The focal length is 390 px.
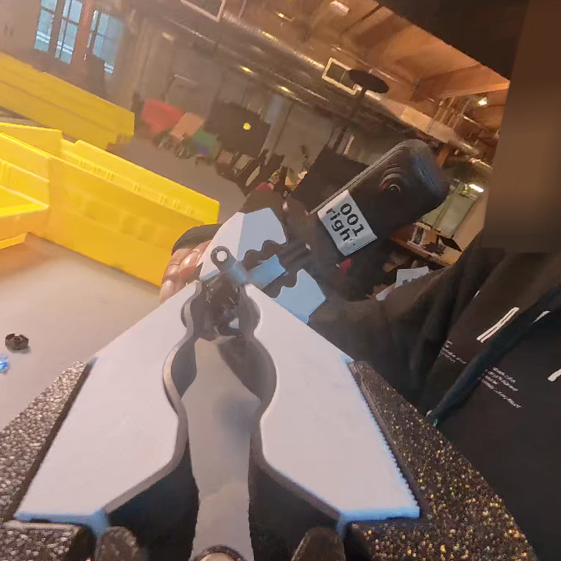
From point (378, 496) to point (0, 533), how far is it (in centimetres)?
6.1

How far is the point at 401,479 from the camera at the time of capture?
69 mm

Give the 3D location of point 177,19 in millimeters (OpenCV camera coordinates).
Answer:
(-1324, -3098, 5107)

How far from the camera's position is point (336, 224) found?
0.30 metres

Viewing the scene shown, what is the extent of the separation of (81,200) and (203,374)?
0.857 feet

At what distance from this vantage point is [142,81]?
488.0 cm

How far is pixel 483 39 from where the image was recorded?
13.288ft

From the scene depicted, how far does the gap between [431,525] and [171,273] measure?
0.19 metres

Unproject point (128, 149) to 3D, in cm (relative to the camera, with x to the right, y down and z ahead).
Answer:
(-45.7, -37.0, 116.0)

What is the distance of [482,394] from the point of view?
0.913 feet

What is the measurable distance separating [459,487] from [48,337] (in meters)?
0.32

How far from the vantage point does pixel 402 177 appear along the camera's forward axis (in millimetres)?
263

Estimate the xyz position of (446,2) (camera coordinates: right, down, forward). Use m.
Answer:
(1.328, -2.268, 3.868)

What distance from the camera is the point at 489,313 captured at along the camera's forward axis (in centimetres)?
33.4

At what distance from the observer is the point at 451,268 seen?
16.40 inches

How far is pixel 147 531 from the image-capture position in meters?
0.06

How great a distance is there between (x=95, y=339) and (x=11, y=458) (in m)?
0.29

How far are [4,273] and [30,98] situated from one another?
0.70 m
